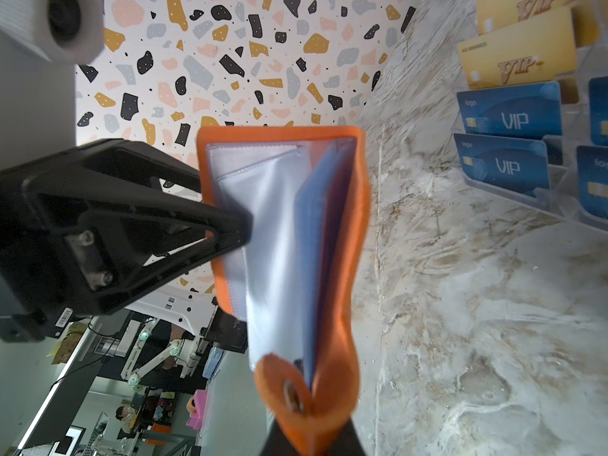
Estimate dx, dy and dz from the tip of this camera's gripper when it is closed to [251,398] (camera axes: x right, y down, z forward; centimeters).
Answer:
(-10.9, 27.6, 43.6)

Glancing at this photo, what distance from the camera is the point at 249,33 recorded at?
593 millimetres

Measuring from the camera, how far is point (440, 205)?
0.930ft

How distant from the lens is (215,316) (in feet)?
1.381

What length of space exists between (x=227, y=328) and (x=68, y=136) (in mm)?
347

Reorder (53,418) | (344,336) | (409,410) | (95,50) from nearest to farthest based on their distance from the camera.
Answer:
(344,336) < (95,50) < (409,410) < (53,418)

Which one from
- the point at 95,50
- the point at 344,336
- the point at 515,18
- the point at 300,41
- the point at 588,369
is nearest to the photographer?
the point at 344,336

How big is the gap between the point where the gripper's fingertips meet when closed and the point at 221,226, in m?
0.071

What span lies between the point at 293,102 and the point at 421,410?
639mm

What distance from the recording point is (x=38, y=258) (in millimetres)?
110

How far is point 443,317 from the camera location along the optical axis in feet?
0.753

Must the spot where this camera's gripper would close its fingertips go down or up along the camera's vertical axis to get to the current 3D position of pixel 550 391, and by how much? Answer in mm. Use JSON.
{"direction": "down", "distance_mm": 43}

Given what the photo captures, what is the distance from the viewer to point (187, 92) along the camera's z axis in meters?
0.619

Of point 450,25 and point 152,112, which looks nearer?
point 450,25

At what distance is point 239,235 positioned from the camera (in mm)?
126

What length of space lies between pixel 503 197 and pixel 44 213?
0.300m

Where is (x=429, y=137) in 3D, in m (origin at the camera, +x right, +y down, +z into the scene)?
(0.174, -0.117, 0.347)

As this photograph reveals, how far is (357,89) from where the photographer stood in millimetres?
662

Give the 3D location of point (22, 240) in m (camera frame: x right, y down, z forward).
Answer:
(-0.110, 0.004, 0.104)

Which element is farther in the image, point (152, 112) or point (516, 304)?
point (152, 112)

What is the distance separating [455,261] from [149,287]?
247mm

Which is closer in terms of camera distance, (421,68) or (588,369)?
(588,369)

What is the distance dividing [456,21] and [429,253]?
37.4cm

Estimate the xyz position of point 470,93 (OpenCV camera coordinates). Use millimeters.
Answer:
(139, -105, 208)

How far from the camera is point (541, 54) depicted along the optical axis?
6.13 inches

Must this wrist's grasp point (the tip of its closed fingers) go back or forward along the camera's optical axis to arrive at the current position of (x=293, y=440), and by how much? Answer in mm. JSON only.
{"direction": "back", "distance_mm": 35}

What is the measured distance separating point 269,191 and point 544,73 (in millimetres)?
194
